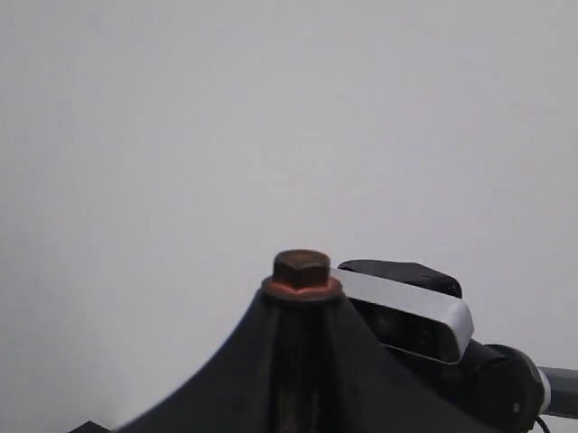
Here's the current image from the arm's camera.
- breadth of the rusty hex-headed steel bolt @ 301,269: 0.014 metres
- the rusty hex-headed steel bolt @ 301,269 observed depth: 0.105 metres
